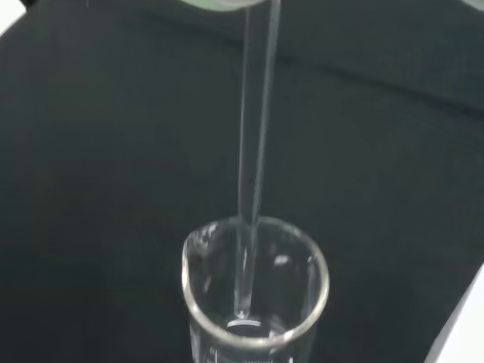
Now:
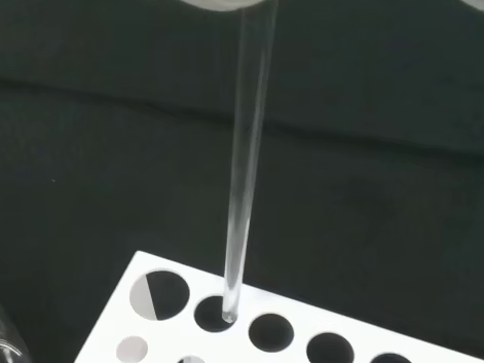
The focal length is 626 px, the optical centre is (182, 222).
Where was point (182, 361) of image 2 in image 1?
out of view
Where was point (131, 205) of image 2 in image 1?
[399, 205]
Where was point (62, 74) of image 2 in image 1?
[315, 54]
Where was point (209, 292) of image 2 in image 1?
out of view
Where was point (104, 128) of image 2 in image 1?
[364, 117]
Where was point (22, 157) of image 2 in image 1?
[276, 135]
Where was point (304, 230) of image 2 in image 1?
out of view
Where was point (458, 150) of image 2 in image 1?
out of view
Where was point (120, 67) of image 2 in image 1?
[379, 55]
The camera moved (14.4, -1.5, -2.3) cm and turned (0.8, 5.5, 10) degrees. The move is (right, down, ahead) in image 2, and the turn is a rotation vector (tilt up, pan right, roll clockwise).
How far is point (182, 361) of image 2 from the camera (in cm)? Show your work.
Match in image 1: out of view, so can't triangulate
Depth ≈ 30.7 cm
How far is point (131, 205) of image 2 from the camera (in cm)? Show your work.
Match in image 1: (399, 205)
Lens distortion: small
Without the rotation = (399, 205) rotated by (-0.8, -5.5, -10) degrees = (329, 183)
Parallax in x = 329 - 131 = 198 px
Pixels from centre = 329 - 182 = 147 px
Depth = (focal length · move right - pixels from centre · move ahead) / parallax = (626 · 14.4 - 147 · (-2.3)) / 198 = (9014.4 - (-338.1)) / 198 = 9352.5 / 198 = 47.2 cm
